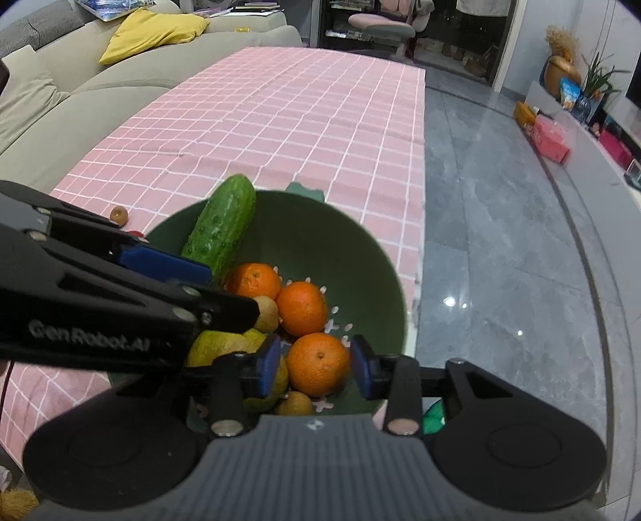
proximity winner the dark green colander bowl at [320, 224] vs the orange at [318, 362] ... orange
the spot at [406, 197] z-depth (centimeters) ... 35.4
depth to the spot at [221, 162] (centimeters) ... 38.0
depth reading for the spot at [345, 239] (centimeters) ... 22.4
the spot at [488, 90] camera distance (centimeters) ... 197.3
